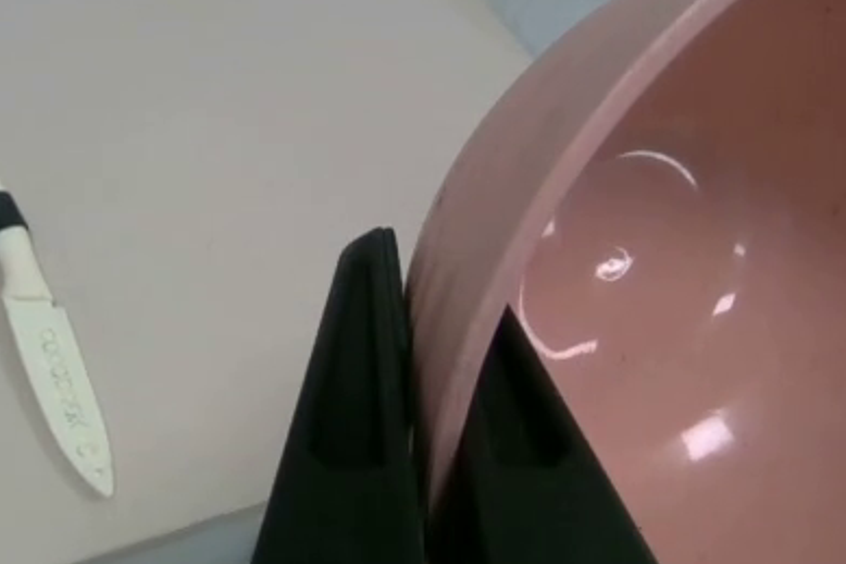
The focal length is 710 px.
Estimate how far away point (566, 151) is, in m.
0.075
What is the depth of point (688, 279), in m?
0.164
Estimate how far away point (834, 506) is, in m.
0.157
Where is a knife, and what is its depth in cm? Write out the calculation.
Position in the image: (46, 345)
Endpoints: (14, 334), (65, 316)
Apparent size = √((65 - 14)² + (334 - 316)²) = 54 px
Actual size ≈ 2.5 cm
Distance = focal length × actual size / apparent size = 710 × 2.5 / 54 = 32.9 cm
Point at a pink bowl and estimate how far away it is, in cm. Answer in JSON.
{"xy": [747, 201], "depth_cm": 15.9}
